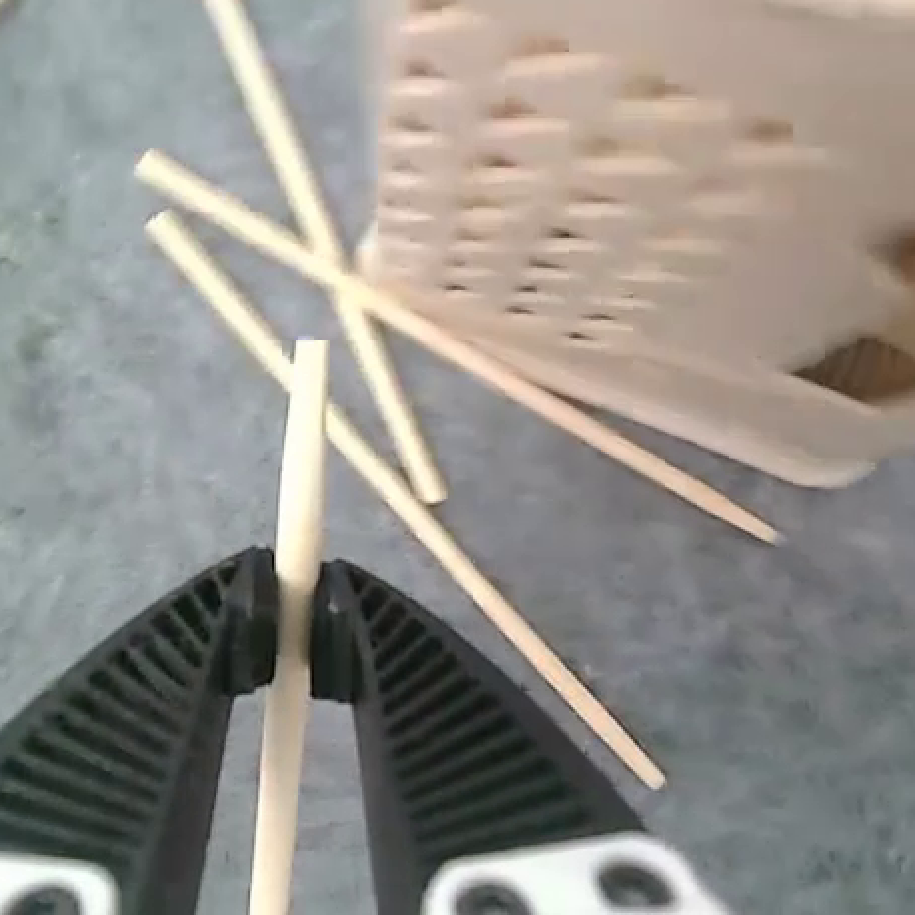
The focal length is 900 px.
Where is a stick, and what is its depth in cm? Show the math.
Position in the image: (170, 176)
Endpoints: (140, 159), (771, 544)
Size in the image = √((771 − 140)² + (544 − 159)²) = 739 px
True size ≈ 19.6 cm
Distance = focal length × true size / size in the image = 900 × 19.6 / 739 = 23.9 cm
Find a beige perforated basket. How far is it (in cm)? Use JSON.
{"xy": [680, 180], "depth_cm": 12.8}
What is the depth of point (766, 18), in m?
0.09
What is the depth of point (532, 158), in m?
0.14
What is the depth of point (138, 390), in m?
0.24
